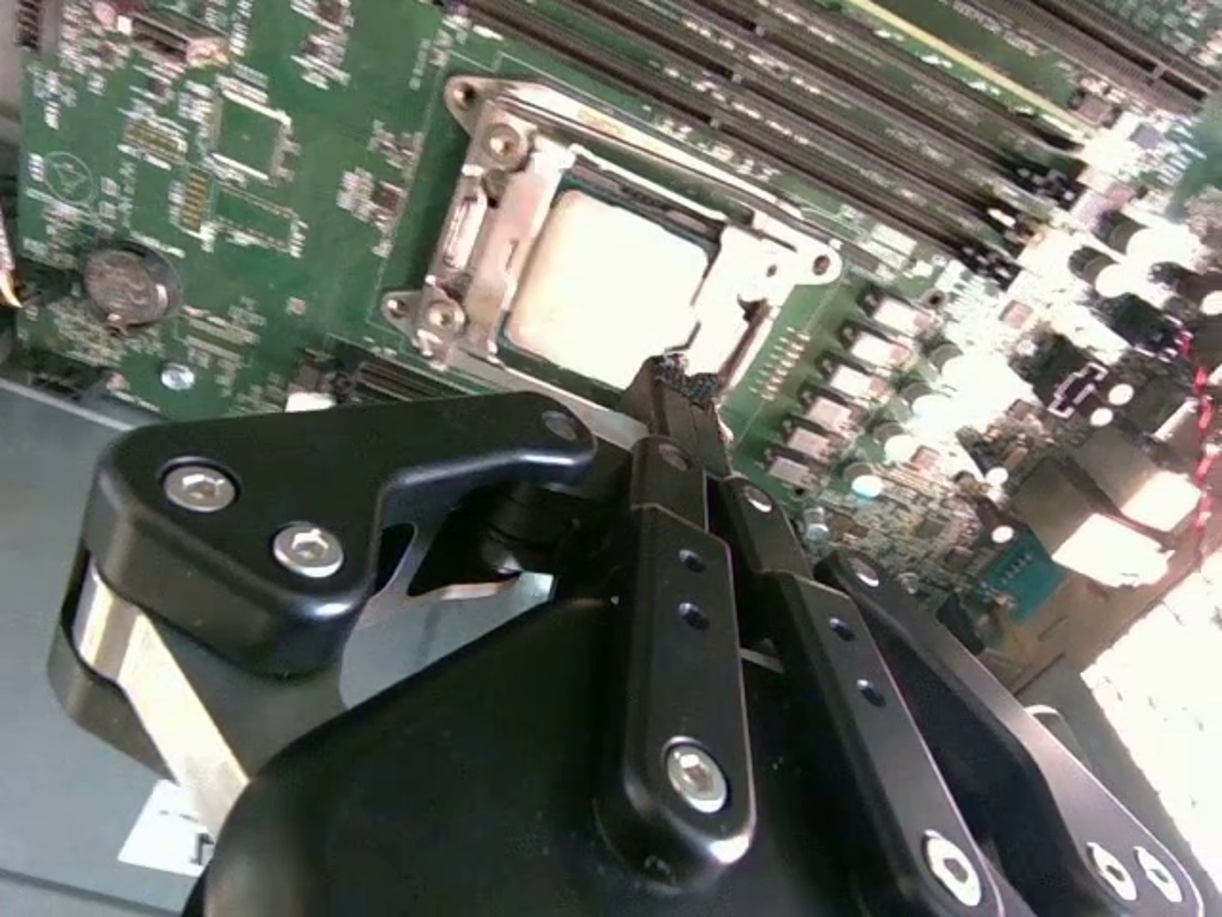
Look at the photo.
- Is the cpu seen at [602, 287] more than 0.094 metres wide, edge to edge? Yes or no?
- no
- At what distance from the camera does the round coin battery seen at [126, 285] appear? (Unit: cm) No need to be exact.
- roughly 19 centimetres
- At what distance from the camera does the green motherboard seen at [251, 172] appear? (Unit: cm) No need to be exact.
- roughly 18 centimetres
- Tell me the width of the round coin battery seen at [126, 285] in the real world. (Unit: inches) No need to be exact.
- roughly 1 inch
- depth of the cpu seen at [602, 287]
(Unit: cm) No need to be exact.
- roughly 19 centimetres
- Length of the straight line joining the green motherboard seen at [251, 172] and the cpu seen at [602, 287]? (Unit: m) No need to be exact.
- roughly 0.09 metres
